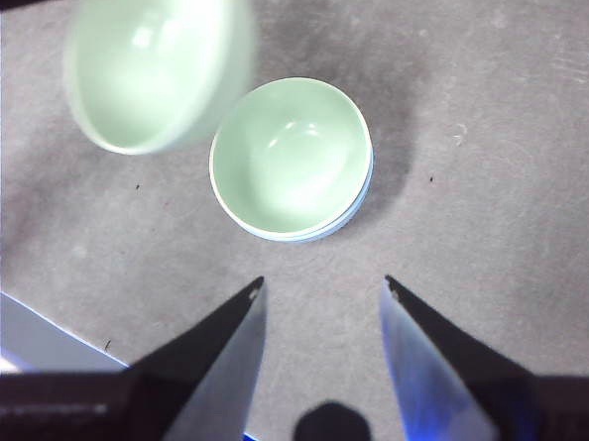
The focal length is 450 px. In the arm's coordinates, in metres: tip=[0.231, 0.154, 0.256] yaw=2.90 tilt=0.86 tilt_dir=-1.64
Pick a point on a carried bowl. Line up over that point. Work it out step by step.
Carried bowl: pixel (154, 58)
Going straight down, the gripper lands at: (384, 375)
Offset right in the picture ≈ -0.163 m
Offset up in the picture ≈ 0.230 m
Picture right, in the arm's axes = (cos(yaw), sin(yaw)) = (cos(2.90), sin(2.90)) = (-0.971, 0.239)
Picture up, in the arm's axes = (-sin(yaw), cos(yaw)) = (-0.239, -0.971)
Move = offset right × picture right + offset up × picture up = -0.163 × (-0.971, 0.239) + 0.230 × (-0.239, -0.971) = (0.103, -0.262) m
Goal = tip + move = (0.231, 0.154) + (0.103, -0.262) = (0.334, -0.108) m
Length of the move = √(0.103² + (-0.262)²) = 0.282 m
Lined up to begin with (within 0.02 m)? 0.282 ≥ 0.02, so no
